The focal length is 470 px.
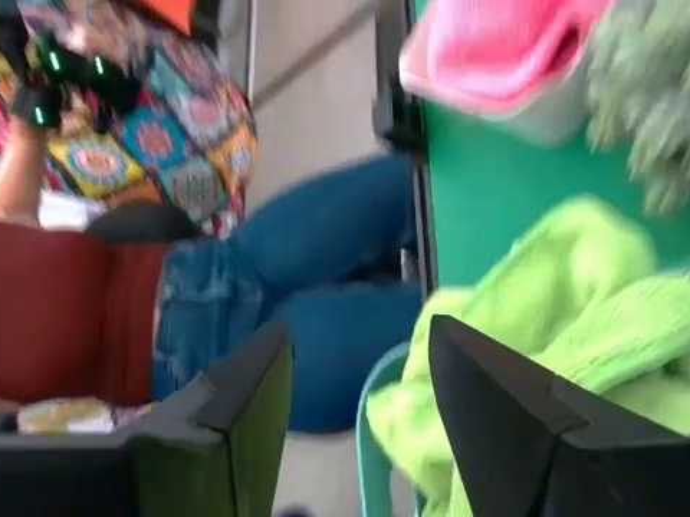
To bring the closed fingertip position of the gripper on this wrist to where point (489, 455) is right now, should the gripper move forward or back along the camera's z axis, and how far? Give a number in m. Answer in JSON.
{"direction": "back", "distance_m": 0.026}

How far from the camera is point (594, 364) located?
169mm

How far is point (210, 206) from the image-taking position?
240.6 cm

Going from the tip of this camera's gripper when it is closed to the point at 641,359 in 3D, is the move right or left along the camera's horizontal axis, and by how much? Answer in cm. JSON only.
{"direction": "right", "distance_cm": 9.4}

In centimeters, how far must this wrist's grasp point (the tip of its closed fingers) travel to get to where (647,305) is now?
11.7

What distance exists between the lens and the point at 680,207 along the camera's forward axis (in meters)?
0.301

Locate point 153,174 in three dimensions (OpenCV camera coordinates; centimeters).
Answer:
(-93.2, -40.8, 221.9)

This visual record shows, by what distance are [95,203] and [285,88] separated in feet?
3.598

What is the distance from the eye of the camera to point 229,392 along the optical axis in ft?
0.218

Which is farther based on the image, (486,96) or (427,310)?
(486,96)

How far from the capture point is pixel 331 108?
6.783 feet

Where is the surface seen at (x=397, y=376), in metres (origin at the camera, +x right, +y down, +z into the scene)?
(0.031, 0.071, 0.282)

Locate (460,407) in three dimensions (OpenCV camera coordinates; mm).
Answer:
(23, 30, 95)

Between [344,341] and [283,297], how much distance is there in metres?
0.138

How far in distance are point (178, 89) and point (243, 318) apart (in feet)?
6.787

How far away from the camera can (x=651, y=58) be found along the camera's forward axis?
20.2 centimetres

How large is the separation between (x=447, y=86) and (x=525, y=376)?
12.43 inches

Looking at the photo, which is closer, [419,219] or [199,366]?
[419,219]

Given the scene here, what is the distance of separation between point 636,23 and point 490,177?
0.197 meters

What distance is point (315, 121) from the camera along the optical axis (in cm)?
214.9

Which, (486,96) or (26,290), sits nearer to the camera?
(486,96)

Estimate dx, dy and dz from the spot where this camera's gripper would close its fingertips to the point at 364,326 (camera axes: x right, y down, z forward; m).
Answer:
(0.021, 0.075, 0.532)

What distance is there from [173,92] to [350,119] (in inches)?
40.48

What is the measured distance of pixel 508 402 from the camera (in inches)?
2.96

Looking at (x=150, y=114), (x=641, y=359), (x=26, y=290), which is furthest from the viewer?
(x=150, y=114)

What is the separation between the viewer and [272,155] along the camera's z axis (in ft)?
7.822

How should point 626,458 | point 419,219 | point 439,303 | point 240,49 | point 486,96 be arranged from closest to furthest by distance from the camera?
point 626,458
point 439,303
point 486,96
point 419,219
point 240,49
